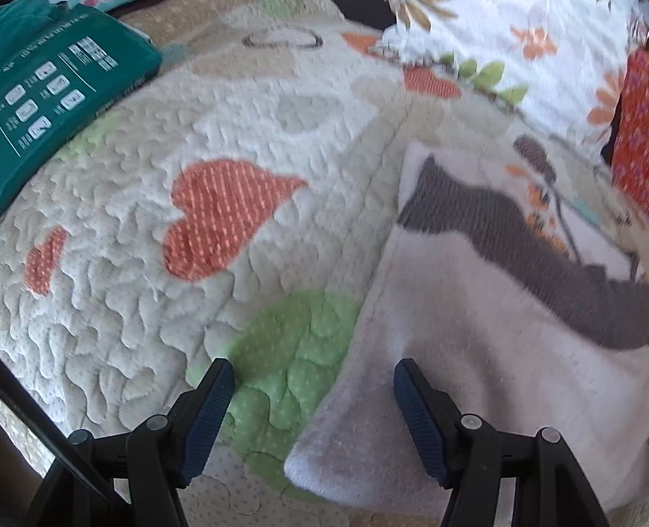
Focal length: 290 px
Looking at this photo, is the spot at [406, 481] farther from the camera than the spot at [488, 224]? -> No
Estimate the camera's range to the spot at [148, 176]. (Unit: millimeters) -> 166 mm
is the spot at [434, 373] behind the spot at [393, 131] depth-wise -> No
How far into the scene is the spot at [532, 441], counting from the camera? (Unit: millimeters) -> 61 mm
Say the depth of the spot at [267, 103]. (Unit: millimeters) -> 225 mm
